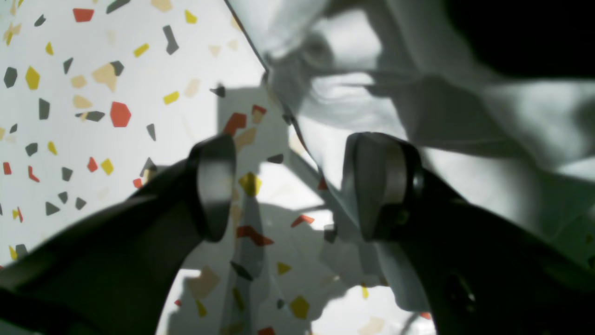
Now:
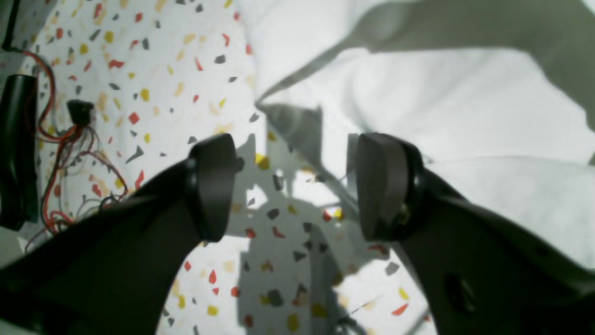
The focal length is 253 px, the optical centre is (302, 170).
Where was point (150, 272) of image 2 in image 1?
on the gripper
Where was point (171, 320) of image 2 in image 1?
out of view
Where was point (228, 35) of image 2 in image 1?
out of view
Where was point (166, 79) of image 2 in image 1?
out of view
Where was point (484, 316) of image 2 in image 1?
on the gripper
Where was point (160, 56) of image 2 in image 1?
out of view
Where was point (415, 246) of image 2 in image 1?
on the gripper
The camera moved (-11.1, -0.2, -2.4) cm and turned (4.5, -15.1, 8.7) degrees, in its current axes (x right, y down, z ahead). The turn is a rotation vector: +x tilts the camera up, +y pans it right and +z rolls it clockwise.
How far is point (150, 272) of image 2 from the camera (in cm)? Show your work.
In image 1: it moves with the camera, so can't triangulate
Estimated depth ≈ 6.5 cm
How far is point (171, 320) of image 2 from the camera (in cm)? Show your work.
In image 1: out of view, so can't triangulate
Estimated depth ≈ 24.5 cm
